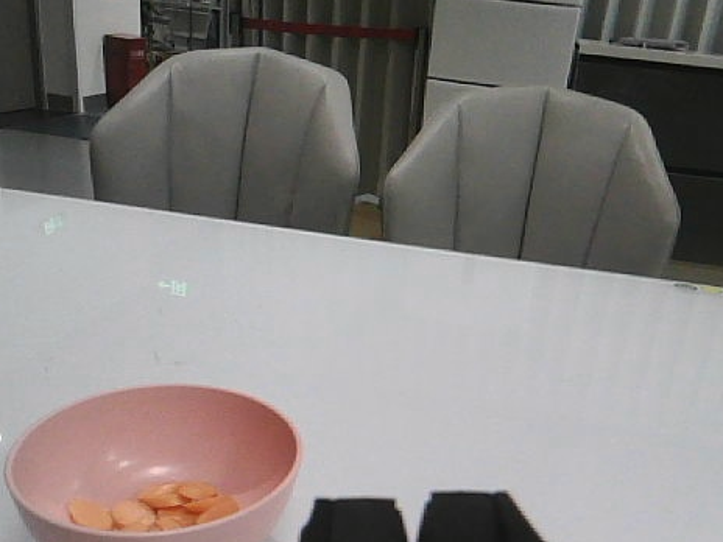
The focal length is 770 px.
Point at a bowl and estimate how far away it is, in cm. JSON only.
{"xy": [120, 443], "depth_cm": 41.9}
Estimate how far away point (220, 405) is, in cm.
43.0
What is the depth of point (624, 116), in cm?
127.7
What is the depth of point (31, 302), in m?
0.661
